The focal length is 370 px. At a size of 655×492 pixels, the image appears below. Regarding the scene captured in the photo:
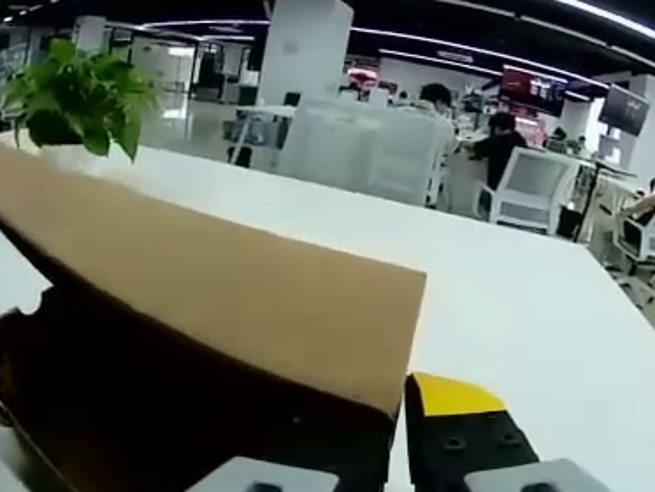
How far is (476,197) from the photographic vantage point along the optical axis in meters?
2.422

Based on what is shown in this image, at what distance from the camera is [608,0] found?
222.3 centimetres

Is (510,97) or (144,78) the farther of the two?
(510,97)

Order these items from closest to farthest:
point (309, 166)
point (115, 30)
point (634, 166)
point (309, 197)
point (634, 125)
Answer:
point (309, 197) < point (309, 166) < point (634, 125) < point (634, 166) < point (115, 30)

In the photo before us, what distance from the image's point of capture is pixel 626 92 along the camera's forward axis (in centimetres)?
211.7

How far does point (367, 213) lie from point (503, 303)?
403mm

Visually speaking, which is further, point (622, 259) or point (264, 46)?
point (264, 46)

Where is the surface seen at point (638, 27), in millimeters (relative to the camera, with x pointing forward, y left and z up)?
(2378, -3274, 2308)

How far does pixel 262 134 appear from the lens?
3.674 meters

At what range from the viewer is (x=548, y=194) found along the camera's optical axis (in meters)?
2.163

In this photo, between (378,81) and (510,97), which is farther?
(378,81)

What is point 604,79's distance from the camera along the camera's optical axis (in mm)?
4260

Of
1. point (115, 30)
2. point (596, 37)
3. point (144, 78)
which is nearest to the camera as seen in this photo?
point (144, 78)

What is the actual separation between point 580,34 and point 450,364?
5.443m

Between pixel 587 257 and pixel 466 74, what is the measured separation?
4.897 metres

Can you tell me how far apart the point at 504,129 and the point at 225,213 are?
7.640 ft

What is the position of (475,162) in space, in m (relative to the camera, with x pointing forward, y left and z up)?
(2.458, -1.052, 0.592)

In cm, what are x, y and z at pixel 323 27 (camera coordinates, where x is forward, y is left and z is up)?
(499.2, 15.1, 333.2)

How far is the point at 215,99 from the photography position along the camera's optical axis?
17.876 feet

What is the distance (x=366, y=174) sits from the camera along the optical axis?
1.050 metres

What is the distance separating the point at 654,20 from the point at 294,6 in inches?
196.46

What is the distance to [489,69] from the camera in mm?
4655

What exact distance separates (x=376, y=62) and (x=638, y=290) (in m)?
4.627
